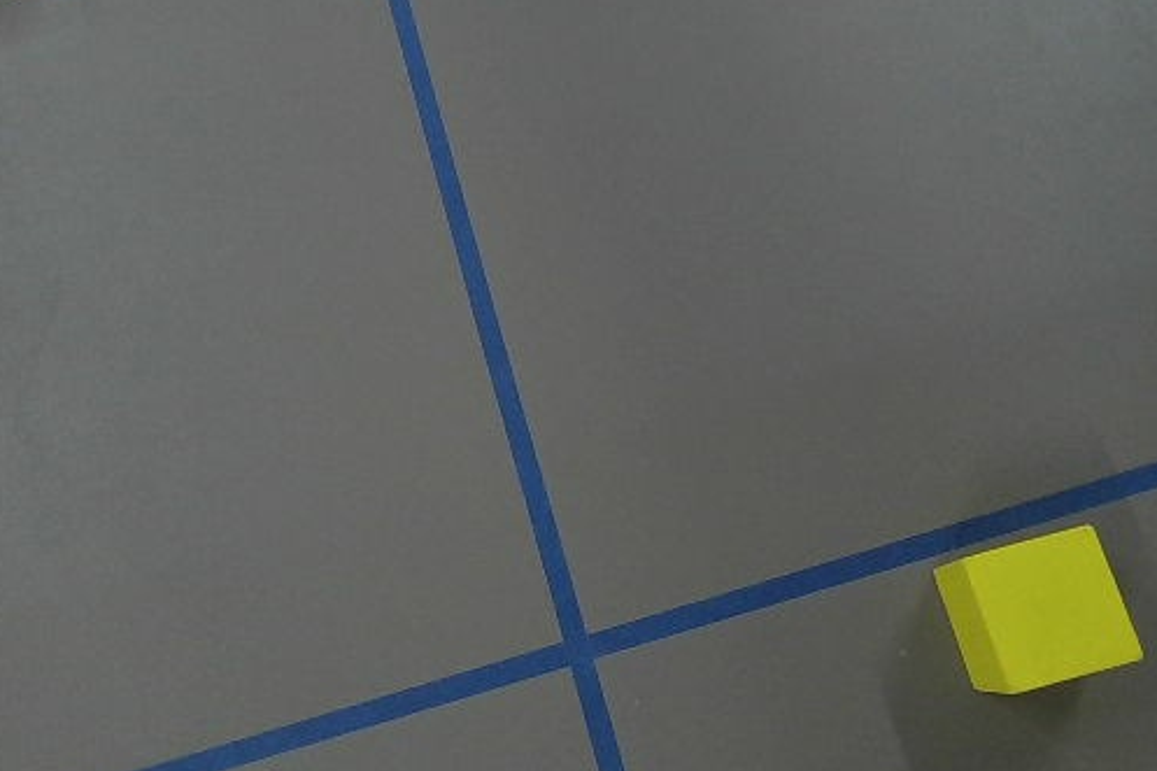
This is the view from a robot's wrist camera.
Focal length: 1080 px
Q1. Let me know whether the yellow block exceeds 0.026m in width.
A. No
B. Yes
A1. B

